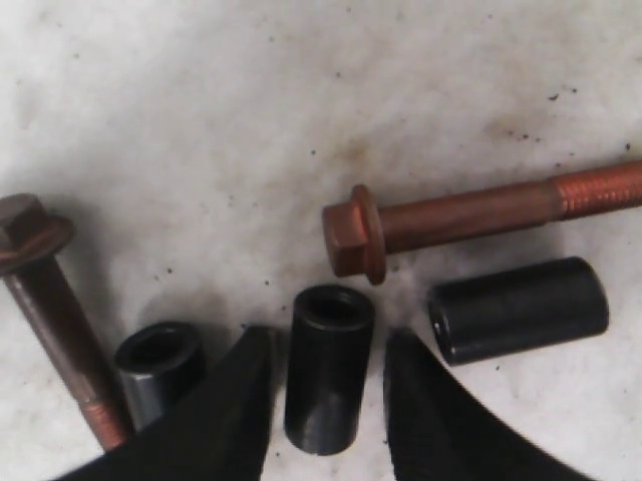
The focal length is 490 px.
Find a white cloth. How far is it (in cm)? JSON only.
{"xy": [251, 110], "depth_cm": 9.6}
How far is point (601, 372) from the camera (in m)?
0.13
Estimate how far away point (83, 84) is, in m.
0.09
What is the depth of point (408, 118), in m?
0.10
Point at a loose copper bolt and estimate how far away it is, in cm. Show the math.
Position in the image: (471, 212)
Endpoints: (324, 239), (599, 214)
Span in the image = sqrt((599 - 324)**2 + (239 - 214)**2) = 276 px
Actual span ~ 5.8 cm
Depth = focal length * actual span / span in the image = 490 * 5.8 / 276 = 10.3 cm
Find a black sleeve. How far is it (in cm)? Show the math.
Position in the image: (327, 376)
Endpoints: (319, 455), (337, 286)
Span in the image = sqrt((337 - 319)**2 + (455 - 286)**2) = 170 px
Actual span ~ 3.9 cm
Depth = focal length * actual span / span in the image = 490 * 3.9 / 170 = 11.2 cm
